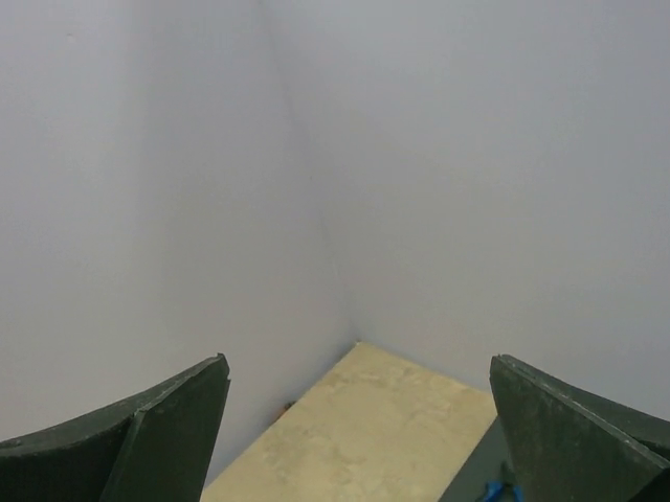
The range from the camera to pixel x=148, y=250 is 67.9 centimeters.
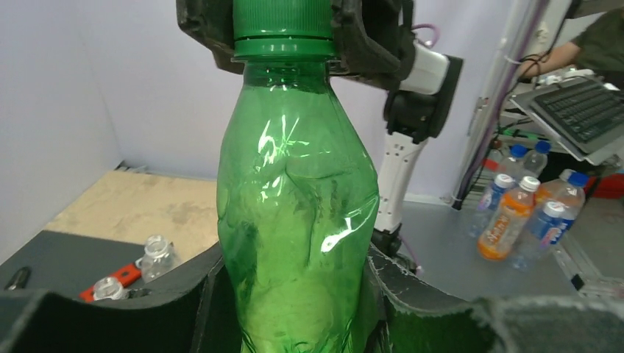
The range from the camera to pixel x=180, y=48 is 77.4 centimeters.
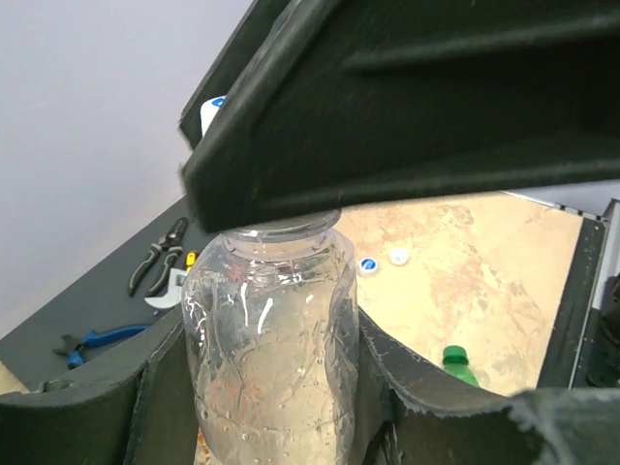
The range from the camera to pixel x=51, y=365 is 54.2 centimeters.
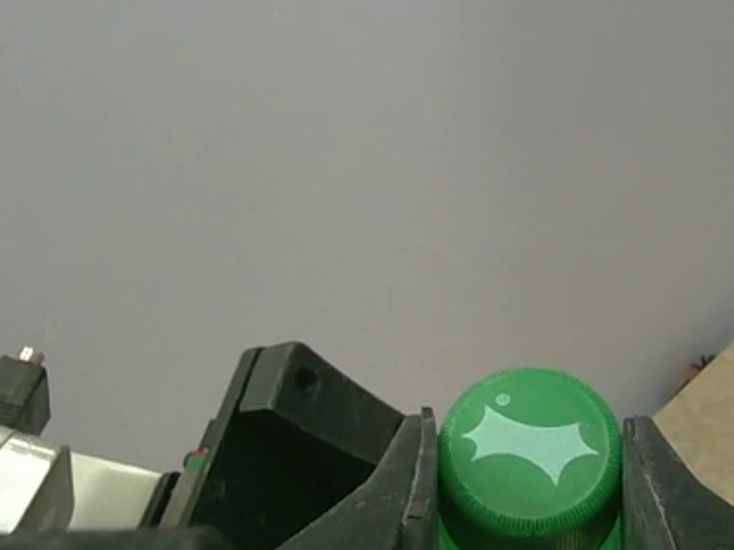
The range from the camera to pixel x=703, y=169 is 79.2 centimeters.
